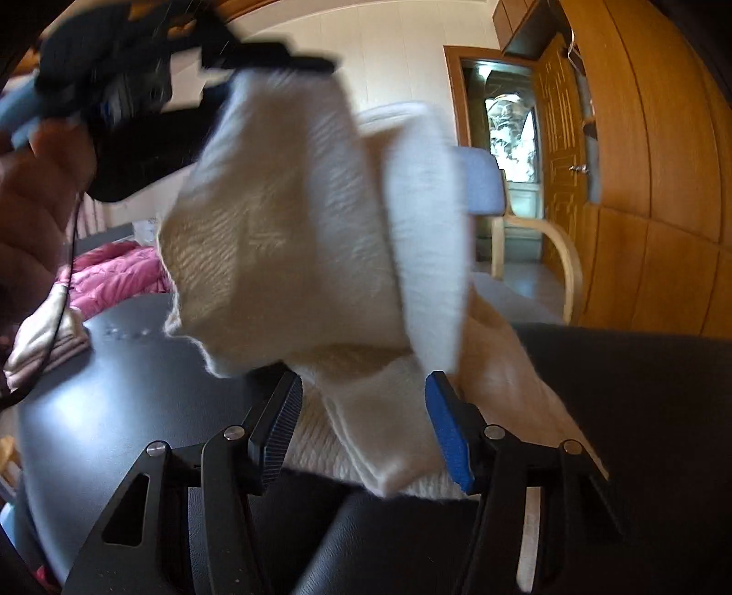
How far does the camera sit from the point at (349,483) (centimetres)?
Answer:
16.2 cm
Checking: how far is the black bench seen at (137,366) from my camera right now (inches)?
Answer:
12.7 in
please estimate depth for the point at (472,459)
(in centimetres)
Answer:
6.4 cm
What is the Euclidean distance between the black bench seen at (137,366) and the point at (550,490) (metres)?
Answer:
0.477 m
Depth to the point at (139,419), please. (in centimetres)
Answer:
22.7 cm
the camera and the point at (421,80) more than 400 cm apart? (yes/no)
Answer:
no
